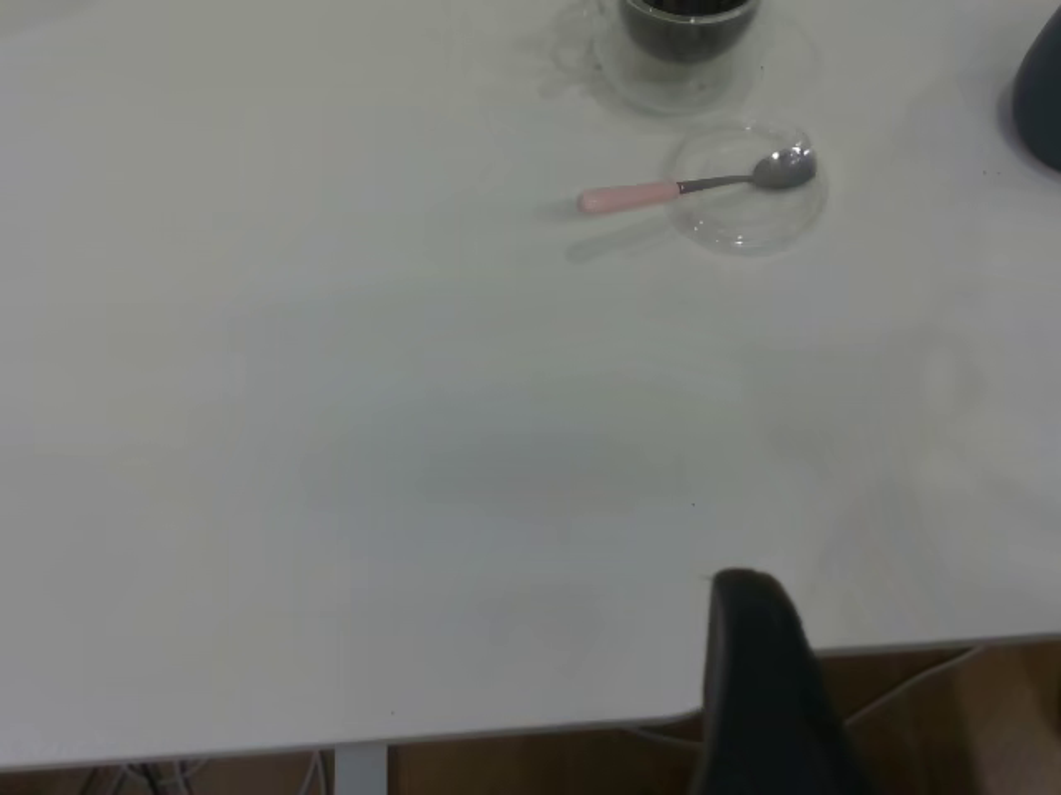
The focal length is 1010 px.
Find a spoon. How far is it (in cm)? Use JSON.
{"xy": [786, 169], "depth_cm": 57.0}
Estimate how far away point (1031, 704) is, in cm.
123.7
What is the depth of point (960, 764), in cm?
121.2
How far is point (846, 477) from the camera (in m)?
0.496
